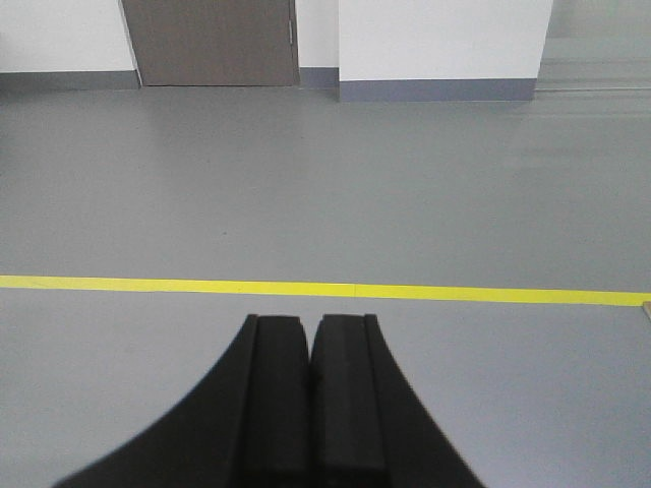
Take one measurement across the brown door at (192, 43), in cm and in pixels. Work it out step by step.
Real size: about 90.6 cm
Edges: (131, 43), (296, 43)
Apparent size = 296 - 131 = 165 px
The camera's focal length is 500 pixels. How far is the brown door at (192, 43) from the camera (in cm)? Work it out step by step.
Distance from the camera = focal length * real size / apparent size = 500 * 90.6 / 165 = 274.5 cm
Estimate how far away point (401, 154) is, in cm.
205.4
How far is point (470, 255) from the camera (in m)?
1.492
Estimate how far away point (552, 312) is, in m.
1.289
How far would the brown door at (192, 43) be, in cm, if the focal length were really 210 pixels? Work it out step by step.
Distance from the camera = focal length * real size / apparent size = 210 * 90.6 / 165 = 115.3 cm
